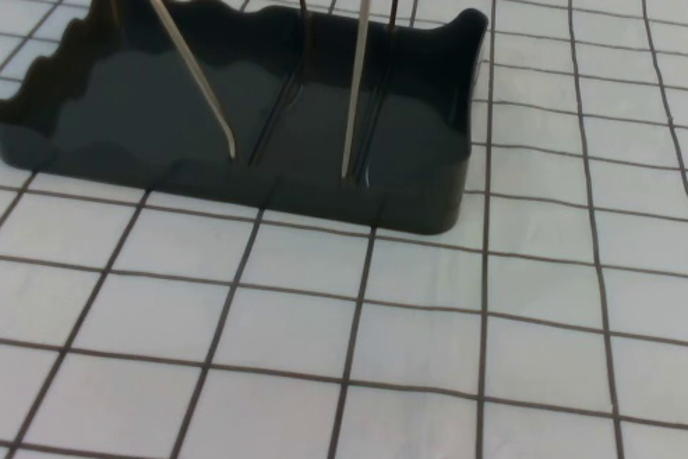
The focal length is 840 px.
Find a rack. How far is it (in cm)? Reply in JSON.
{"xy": [412, 193], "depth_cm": 35.2}
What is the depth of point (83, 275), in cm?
32.6
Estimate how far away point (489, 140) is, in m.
0.425
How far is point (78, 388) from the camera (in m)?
0.289
